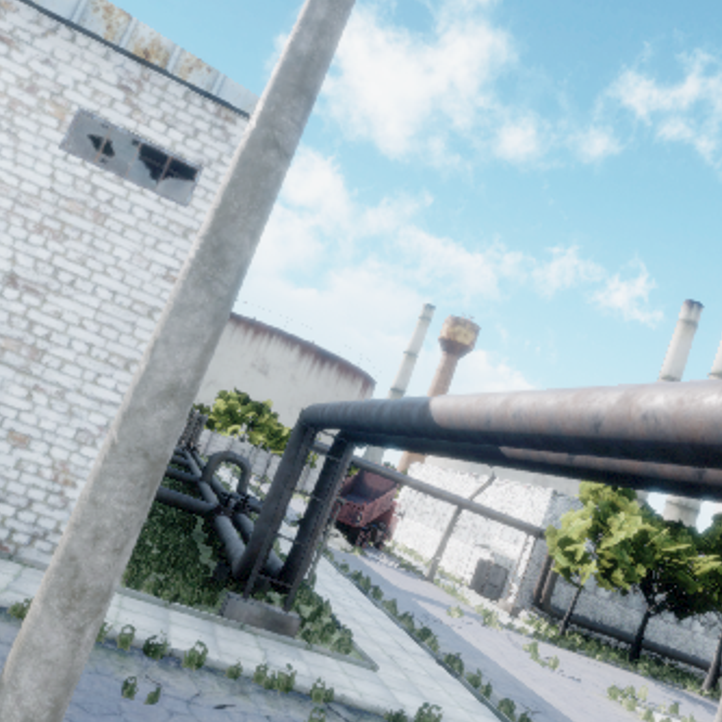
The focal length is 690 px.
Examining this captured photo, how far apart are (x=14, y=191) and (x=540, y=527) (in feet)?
111

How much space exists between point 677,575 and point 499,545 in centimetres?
1312

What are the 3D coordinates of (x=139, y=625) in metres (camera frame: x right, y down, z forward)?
(-4.17, 5.06, 13.15)

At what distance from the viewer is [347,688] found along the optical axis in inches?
549

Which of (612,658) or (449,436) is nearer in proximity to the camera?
(449,436)

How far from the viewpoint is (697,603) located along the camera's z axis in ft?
117

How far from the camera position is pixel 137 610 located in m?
14.1

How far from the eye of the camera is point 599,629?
40728mm

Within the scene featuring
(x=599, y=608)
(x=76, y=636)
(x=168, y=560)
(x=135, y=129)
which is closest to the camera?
(x=76, y=636)

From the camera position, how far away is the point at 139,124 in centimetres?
1611

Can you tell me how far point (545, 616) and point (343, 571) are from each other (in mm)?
18178

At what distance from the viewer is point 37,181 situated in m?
15.4

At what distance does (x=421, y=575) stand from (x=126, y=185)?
112 ft

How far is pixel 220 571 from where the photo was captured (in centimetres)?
1921

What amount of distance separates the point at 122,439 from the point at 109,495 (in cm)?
33

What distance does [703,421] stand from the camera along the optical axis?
13.6 feet

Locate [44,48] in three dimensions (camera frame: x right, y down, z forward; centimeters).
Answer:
(-685, -674, 1569)

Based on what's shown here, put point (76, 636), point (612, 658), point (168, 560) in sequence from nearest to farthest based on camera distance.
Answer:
point (76, 636) < point (168, 560) < point (612, 658)

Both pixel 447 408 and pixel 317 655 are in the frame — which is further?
pixel 317 655

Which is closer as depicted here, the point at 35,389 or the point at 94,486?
the point at 94,486

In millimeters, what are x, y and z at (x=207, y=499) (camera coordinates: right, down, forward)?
(-6405, 5913, 29206)

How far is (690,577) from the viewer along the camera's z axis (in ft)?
113

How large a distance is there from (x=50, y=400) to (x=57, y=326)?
1.60 metres
